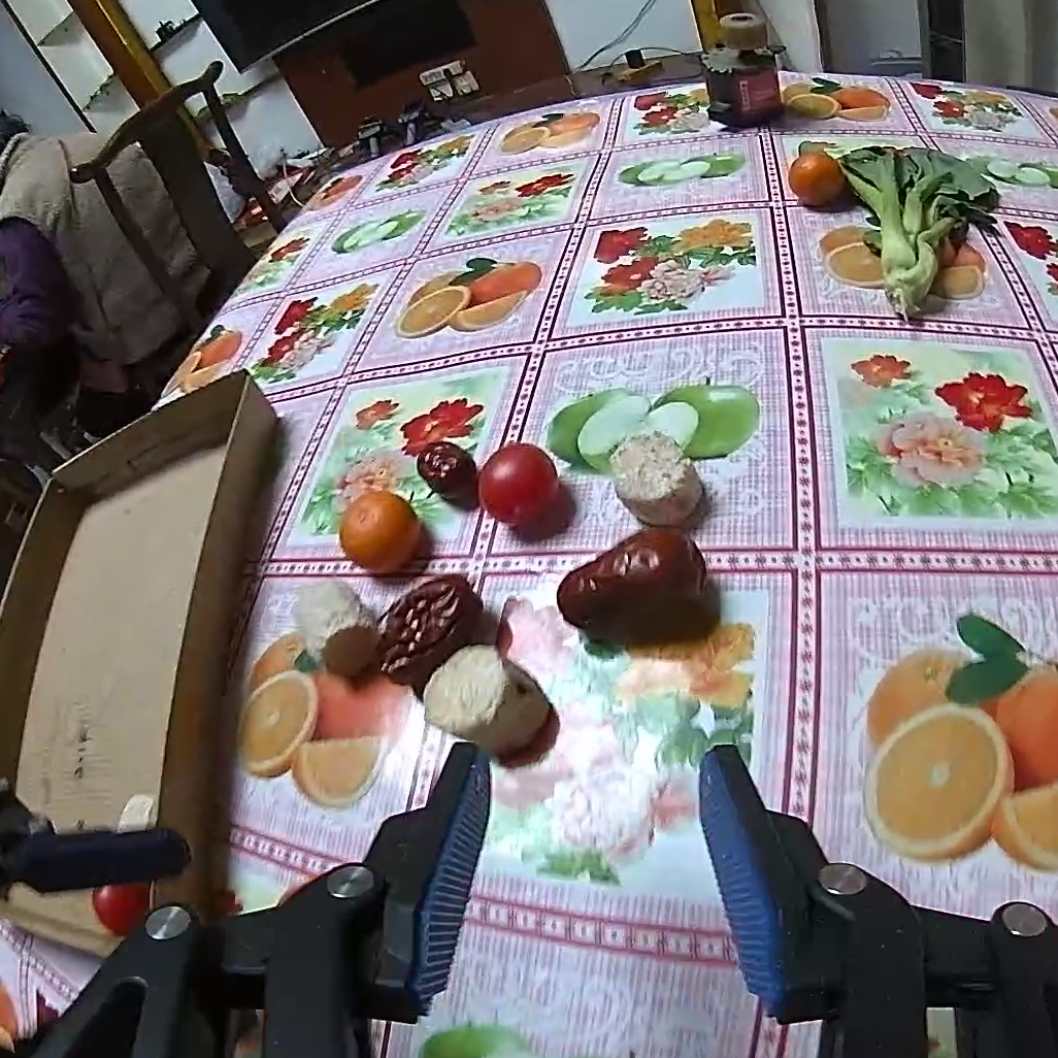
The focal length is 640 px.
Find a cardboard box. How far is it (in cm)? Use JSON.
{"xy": [106, 671], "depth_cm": 27.4}
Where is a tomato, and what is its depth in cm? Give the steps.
Pixel: (519, 490)
Opposite edges: (488, 513), (546, 454)
Size in pixels = √((546 − 488)² + (513 − 454)²) = 83 px
Physical size ≈ 3.0 cm
Depth = focal length × physical size / size in pixels = 640 × 3.0 / 83 = 23.1 cm
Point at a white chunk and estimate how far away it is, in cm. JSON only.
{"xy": [484, 699], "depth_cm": 18.9}
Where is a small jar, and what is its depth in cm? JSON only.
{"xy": [741, 71], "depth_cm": 33.4}
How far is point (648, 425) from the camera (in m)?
0.252
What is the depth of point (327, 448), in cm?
30.9
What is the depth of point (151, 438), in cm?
33.4
